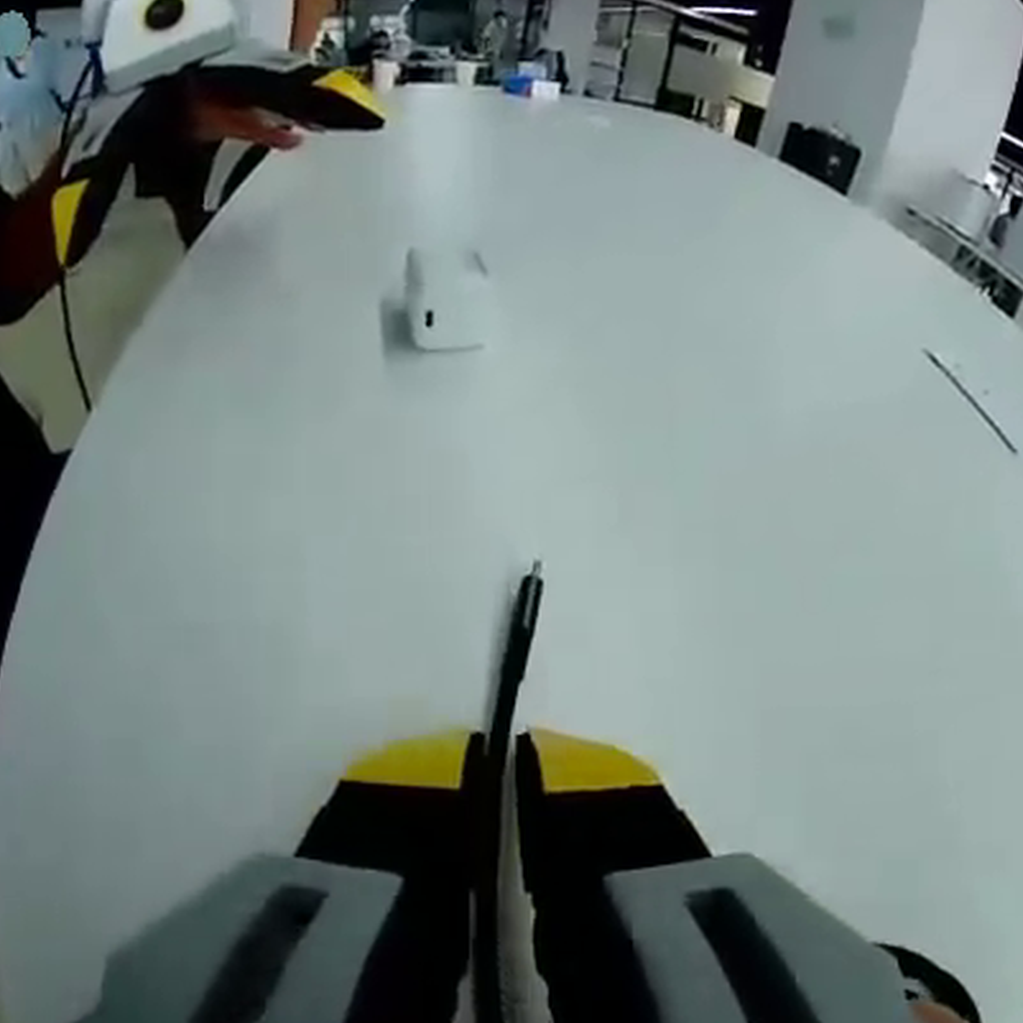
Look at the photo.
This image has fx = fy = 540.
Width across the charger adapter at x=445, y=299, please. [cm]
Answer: 3.8 cm
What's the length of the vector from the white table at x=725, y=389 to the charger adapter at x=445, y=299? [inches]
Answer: 5.5 in
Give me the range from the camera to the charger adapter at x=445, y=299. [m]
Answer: 0.218 m
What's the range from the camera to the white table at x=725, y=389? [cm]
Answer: 24.5 cm
